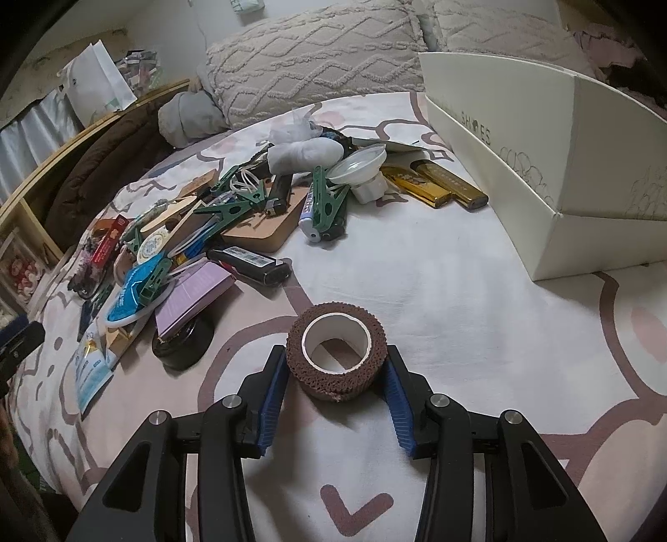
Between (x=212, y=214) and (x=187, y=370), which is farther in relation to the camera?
(x=212, y=214)

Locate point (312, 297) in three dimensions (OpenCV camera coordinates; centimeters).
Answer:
(-1.4, 0.6, 15.0)

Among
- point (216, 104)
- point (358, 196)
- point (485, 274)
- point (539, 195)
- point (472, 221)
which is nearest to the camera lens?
point (539, 195)

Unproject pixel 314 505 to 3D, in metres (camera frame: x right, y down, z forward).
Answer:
(-0.008, 0.087, 0.075)

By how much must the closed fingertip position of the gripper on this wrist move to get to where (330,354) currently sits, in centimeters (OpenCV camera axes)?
(-0.4, -0.4, -0.7)

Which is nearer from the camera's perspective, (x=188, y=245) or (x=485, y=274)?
(x=485, y=274)

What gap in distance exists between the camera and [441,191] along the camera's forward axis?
0.573 ft

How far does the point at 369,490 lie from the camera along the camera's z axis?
7.5 cm

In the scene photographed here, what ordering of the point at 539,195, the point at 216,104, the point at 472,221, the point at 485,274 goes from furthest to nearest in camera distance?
the point at 216,104 → the point at 472,221 → the point at 485,274 → the point at 539,195

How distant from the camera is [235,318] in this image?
0.155 meters

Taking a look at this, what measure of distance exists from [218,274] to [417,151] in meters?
0.208

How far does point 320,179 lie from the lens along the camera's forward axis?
0.174 metres

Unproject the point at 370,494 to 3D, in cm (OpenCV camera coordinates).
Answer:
(1.3, 7.9, 7.4)

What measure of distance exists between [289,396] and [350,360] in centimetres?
3.4

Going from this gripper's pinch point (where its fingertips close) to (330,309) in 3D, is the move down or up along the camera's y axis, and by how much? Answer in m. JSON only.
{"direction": "up", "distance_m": 0.026}

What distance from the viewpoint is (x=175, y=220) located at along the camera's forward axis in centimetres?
23.0

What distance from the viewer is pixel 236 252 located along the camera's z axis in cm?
18.1

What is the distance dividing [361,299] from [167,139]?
3.306ft

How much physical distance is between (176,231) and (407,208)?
0.675 feet

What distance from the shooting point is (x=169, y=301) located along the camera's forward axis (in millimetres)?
163

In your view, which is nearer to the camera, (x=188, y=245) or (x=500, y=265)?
(x=500, y=265)

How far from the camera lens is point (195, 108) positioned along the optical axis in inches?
24.95

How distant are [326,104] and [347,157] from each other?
252mm

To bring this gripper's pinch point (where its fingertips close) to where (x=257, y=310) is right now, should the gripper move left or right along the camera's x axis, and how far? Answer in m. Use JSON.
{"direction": "left", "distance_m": 0.050}

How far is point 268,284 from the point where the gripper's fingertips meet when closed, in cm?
6.5

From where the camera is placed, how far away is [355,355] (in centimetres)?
12.0

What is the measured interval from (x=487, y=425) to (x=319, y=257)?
13.9 cm
